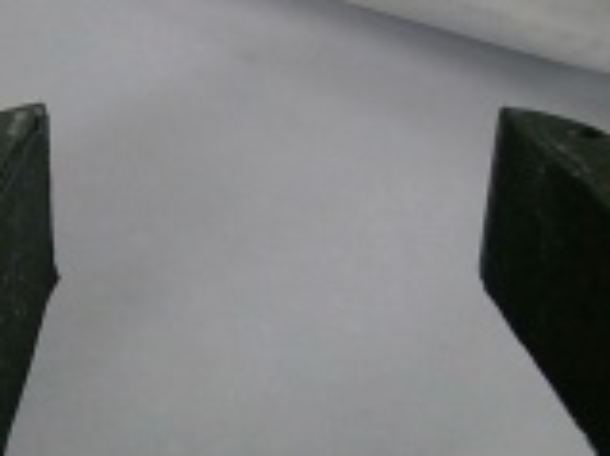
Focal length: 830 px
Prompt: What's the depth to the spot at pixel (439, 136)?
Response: 0.189 m

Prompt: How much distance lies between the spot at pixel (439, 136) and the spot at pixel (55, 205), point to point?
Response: 0.087 m

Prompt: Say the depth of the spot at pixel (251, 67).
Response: 0.176 m

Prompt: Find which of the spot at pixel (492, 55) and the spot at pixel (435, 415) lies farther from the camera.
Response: The spot at pixel (492, 55)

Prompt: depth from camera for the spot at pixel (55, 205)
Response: 0.147 m

